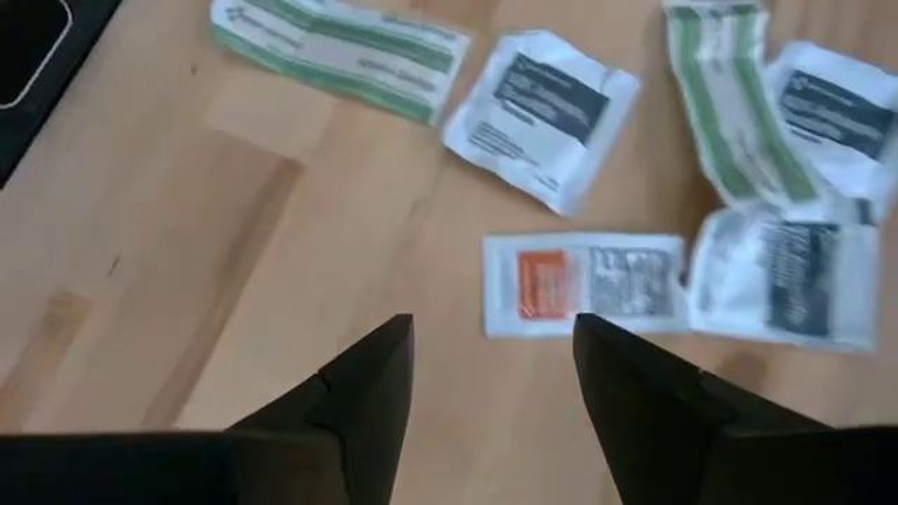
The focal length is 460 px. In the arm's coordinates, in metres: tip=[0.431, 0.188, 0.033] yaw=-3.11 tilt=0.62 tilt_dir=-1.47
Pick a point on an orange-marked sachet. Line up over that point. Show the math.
Orange-marked sachet: at (587, 281)
Going straight down, the gripper lands at: (496, 339)
Error right in the picture ≈ 0.030 m
Error up in the picture ≈ 0.018 m
Picture right, in the arm's axes = (cos(yaw), sin(yaw)) = (cos(-3.11), sin(-3.11)) = (-1.000, -0.032)
Picture up, in the arm's axes = (-sin(yaw), cos(yaw)) = (0.032, -1.000)
Move = error right × picture right + error up × picture up = 0.030 × (-1.000, -0.032) + 0.018 × (0.032, -1.000) = (-0.029, -0.019) m
New position = tip + move = (0.431, 0.188) + (-0.029, -0.019) = (0.402, 0.169) m
Length of the move = √((-0.029)² + (-0.019)²) = 0.035 m
Already lined up (within 0.02 m)? 0.035 ≥ 0.02, so no
